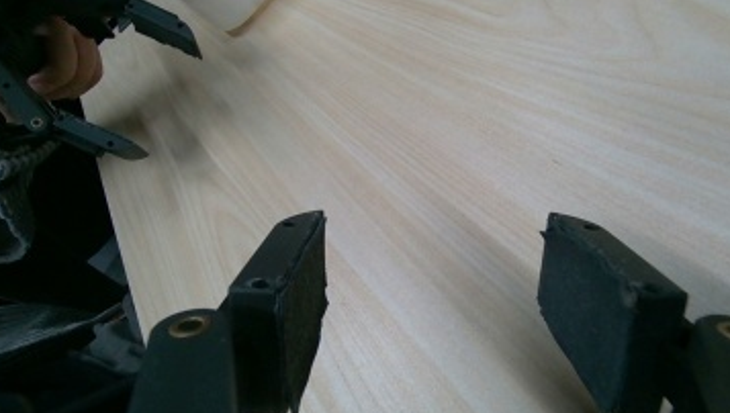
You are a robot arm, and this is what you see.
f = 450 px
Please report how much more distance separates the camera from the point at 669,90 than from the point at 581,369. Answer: 2.2 inches
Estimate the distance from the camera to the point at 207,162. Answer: 10.8 inches
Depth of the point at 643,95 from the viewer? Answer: 5.6 inches
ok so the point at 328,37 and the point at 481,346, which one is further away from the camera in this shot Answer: the point at 328,37
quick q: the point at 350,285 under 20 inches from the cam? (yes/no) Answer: yes
